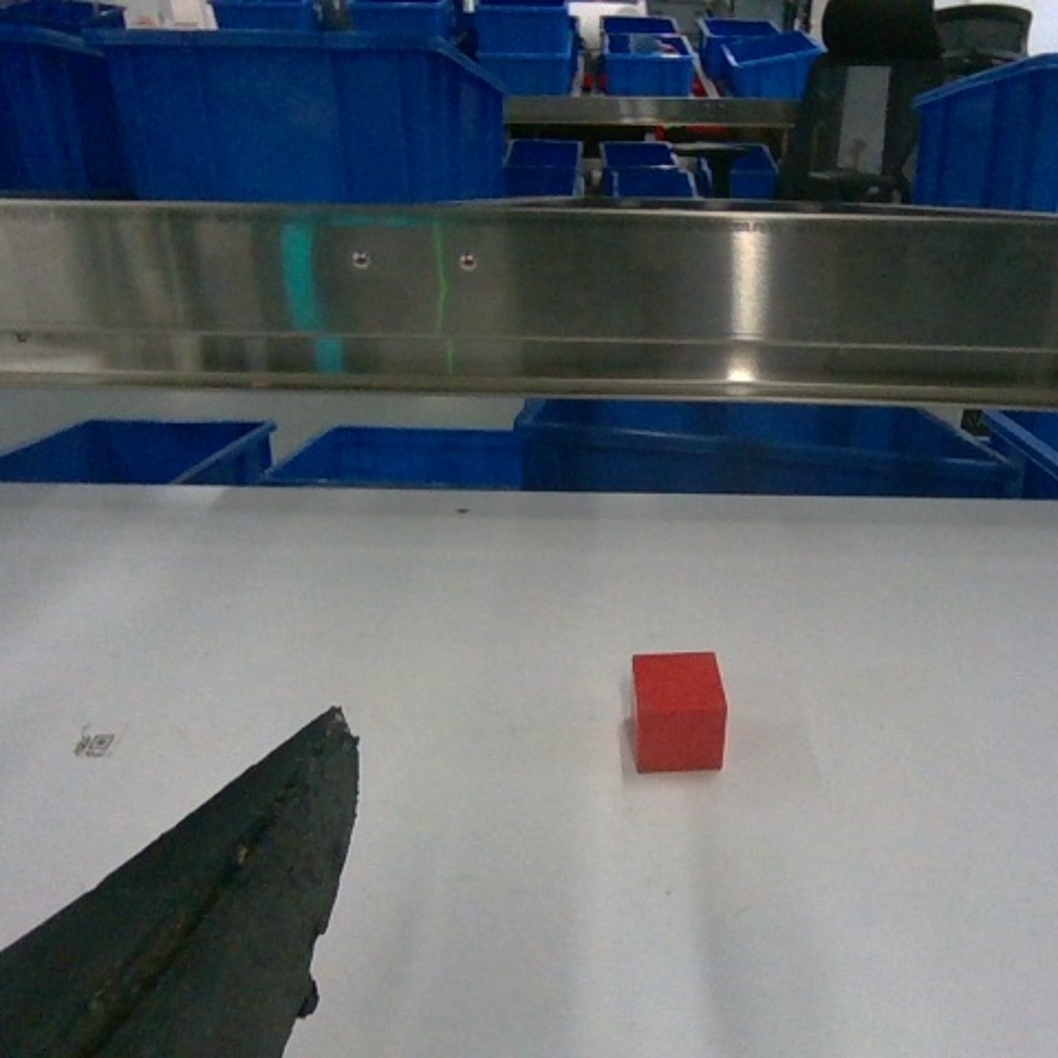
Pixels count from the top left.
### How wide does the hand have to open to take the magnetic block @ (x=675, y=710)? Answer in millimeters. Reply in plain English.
Maybe 37 mm.

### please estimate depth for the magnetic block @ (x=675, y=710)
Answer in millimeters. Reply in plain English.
The camera is 349 mm from the magnetic block @ (x=675, y=710).

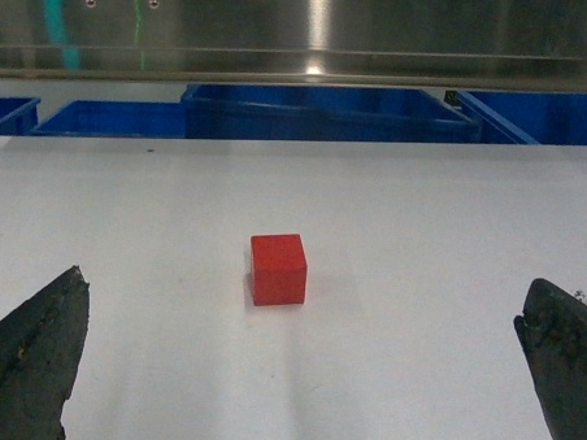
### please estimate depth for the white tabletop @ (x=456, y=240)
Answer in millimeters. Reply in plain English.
The camera is 435 mm from the white tabletop @ (x=456, y=240).

